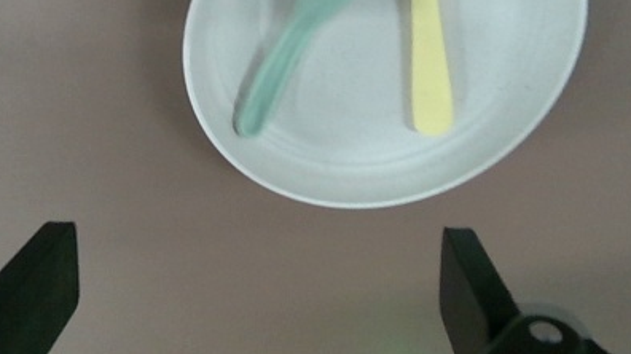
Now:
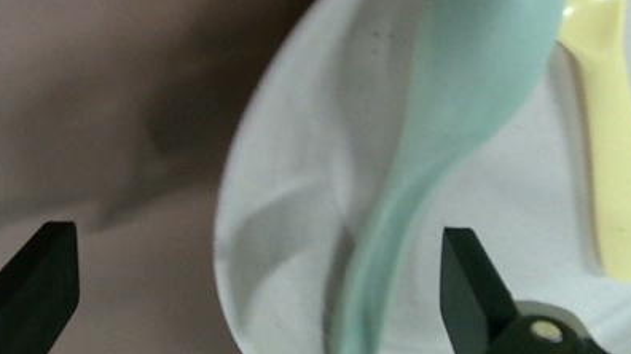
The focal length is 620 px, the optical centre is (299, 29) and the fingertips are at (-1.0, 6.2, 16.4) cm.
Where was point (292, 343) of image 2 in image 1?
[217, 108]
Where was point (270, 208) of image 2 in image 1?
[219, 18]
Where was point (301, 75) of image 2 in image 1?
out of view
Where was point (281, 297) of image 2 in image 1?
[215, 76]
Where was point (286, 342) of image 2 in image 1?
[211, 101]
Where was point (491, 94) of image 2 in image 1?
out of view
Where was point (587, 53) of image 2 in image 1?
out of view
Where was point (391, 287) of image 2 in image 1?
[278, 89]
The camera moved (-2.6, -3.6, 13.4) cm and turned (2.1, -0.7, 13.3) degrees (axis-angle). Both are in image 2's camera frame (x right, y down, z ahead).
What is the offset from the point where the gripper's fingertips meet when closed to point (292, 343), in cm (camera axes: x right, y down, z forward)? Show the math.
In image 1: (217, 108)
Lens distortion: small
Without the rotation = (217, 108) rotated by (-2.1, 0.7, -13.3) degrees = (247, 147)
Disparity in y = 147 - 343 = -196 px
Pixels from centre = 147 - 29 = 118 px
Depth = (focal length * move down - pixels from centre * move ahead) / disparity = (620 * (-3.6) - 118 * 13.4) / (-196) = (-2232 - 1581.2) / (-196) = -3813.2 / (-196) = 19.5 cm
Right of the camera = (x - centre x) * depth / focal length = (292 - 299) * 19.5 / 620 = -0.2 cm
Down from the camera = (y - centre y) * depth / focal length = (343 - 29) * 19.5 / 620 = 9.9 cm
Offset = (right, down, depth) - fingertips = (-0.2, 9.9, 19.5) - (-1.0, 6.2, 16.4) = (0.8, 3.7, 3.1) cm
Is that point where the fingertips would close? no
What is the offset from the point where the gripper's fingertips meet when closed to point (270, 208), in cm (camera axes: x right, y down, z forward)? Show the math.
In image 1: (219, 18)
Lens distortion: small
Without the rotation = (219, 18) rotated by (-2.1, 0.7, -13.3) degrees = (229, 58)
Disparity in y = 58 - 208 = -150 px
Pixels from centre = 58 - 29 = 29 px
Depth = (focal length * move down - pixels from centre * move ahead) / disparity = (620 * (-3.6) - 29 * 13.4) / (-150) = (-2232 - 388.6) / (-150) = -2620.6 / (-150) = 17.5 cm
Right of the camera = (x - centre x) * depth / focal length = (270 - 299) * 17.5 / 620 = -0.8 cm
Down from the camera = (y - centre y) * depth / focal length = (208 - 29) * 17.5 / 620 = 5.1 cm
Offset = (right, down, depth) - fingertips = (-0.8, 5.1, 17.5) - (-1.0, 6.2, 16.4) = (0.2, -1.1, 1.1) cm
Is that point where the fingertips would close? maybe
